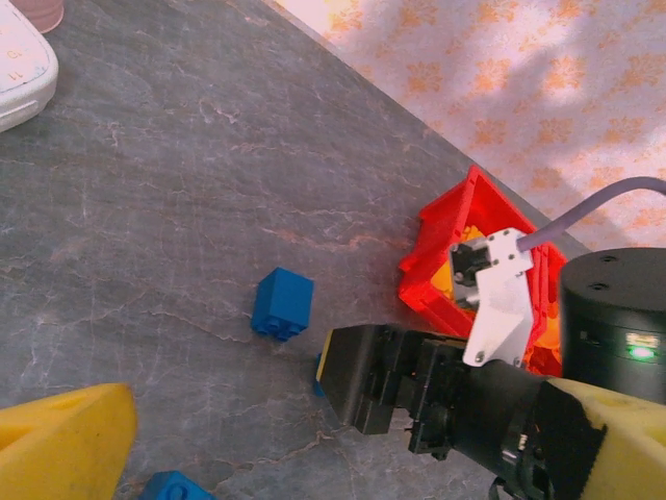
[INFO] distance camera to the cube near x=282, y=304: 11 inches.
